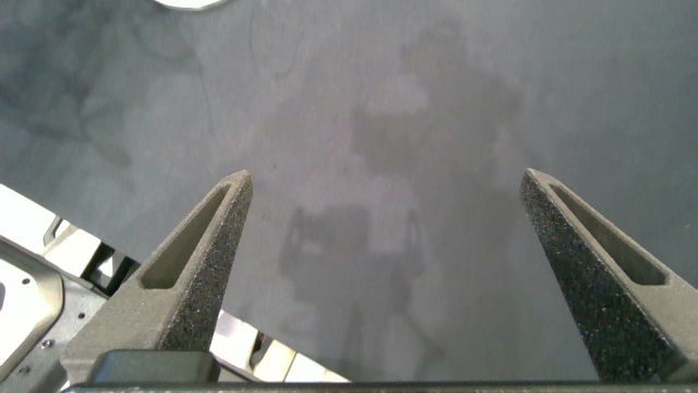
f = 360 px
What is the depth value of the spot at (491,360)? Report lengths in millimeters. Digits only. 333
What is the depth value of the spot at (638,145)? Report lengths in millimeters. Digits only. 335
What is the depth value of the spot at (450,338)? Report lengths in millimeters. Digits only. 332
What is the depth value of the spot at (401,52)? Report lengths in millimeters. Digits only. 329
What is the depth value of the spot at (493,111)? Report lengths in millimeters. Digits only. 331
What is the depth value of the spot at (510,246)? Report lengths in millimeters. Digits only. 332
